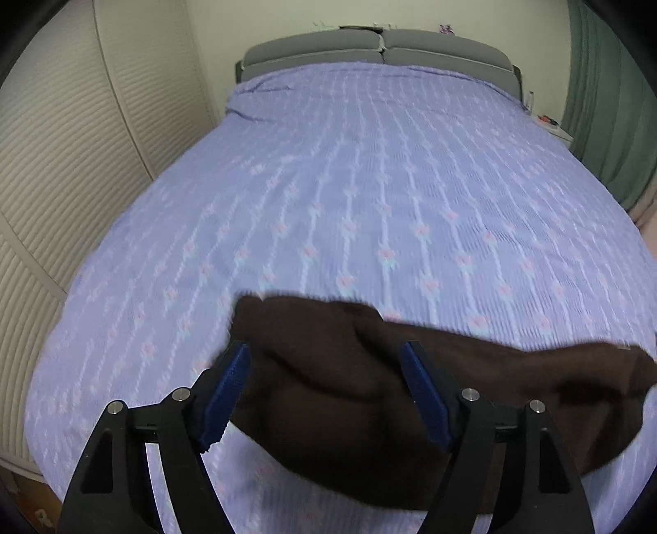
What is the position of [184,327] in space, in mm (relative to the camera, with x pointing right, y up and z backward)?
(-181, -62, -285)

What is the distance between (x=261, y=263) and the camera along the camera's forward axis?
0.33m

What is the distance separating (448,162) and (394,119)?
29.8 cm

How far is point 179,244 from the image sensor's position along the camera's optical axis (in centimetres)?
38.1

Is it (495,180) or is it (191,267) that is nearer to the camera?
(191,267)

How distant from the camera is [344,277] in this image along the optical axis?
0.30 meters

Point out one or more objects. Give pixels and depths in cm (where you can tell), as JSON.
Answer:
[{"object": "purple flowered bedspread", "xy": [370, 185], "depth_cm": 39.9}, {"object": "grey headboard", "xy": [378, 47]}]

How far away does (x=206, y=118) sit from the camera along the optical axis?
161.1cm

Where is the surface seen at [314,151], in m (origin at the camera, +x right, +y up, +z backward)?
(-0.023, 0.282, -0.508)

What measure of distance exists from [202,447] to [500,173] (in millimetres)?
618

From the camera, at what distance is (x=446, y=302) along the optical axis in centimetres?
25.8

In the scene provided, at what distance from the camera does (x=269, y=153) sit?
53.9 cm

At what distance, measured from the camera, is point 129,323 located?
29.8 cm

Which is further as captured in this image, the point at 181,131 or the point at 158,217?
the point at 181,131

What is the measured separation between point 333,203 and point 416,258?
15.9 cm

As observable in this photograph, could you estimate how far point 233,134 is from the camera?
2.414ft

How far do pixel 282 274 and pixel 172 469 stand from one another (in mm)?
278

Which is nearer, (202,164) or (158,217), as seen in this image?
(158,217)
